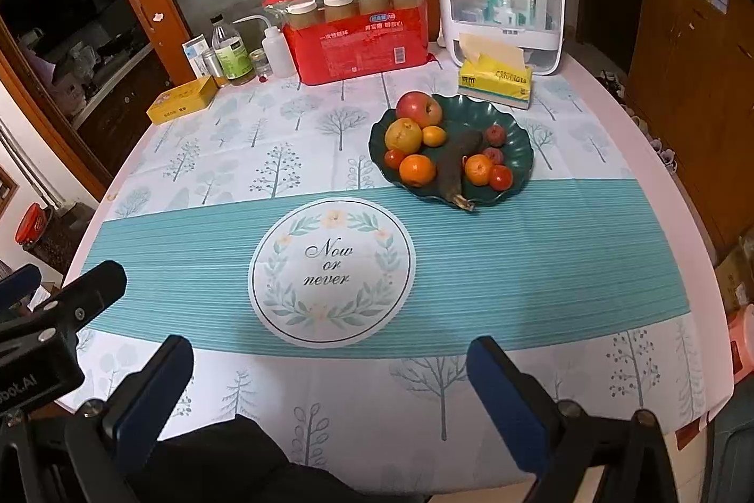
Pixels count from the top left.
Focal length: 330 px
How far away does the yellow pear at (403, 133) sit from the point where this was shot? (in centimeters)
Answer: 41.5
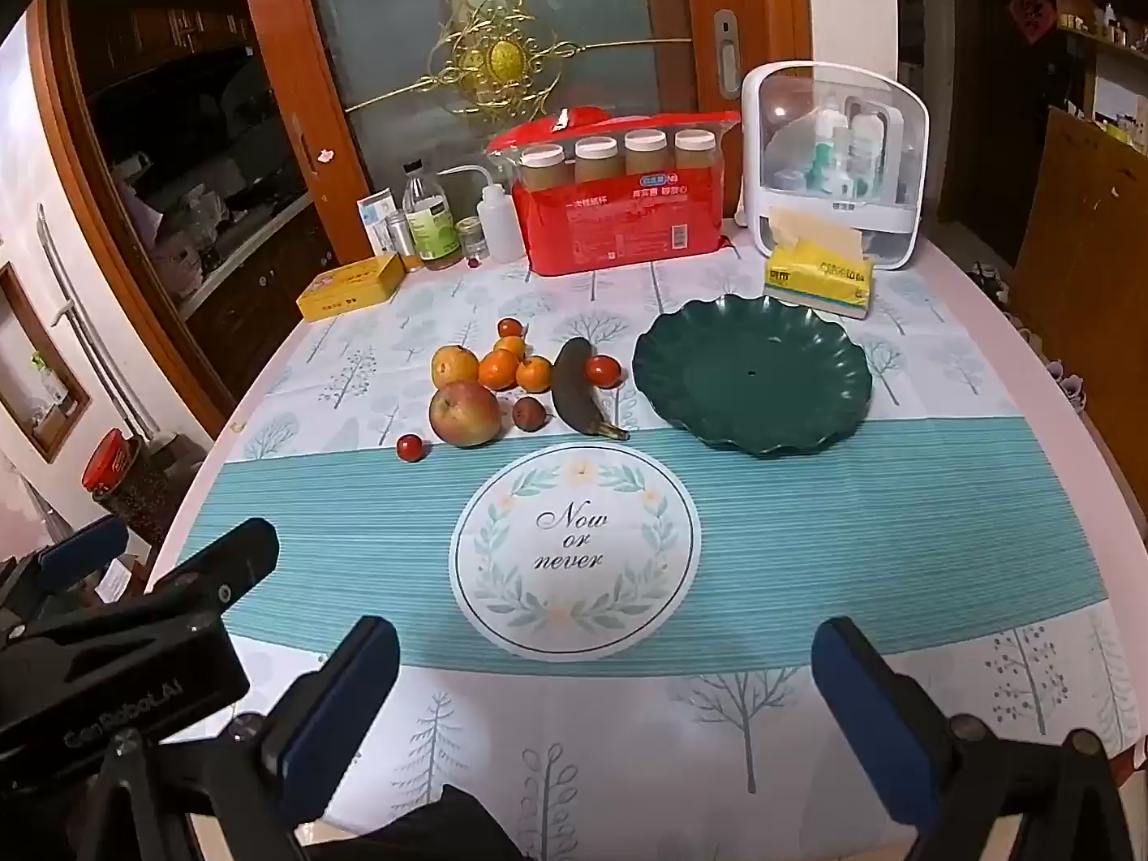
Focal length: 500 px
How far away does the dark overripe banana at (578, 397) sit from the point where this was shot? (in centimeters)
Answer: 46.6
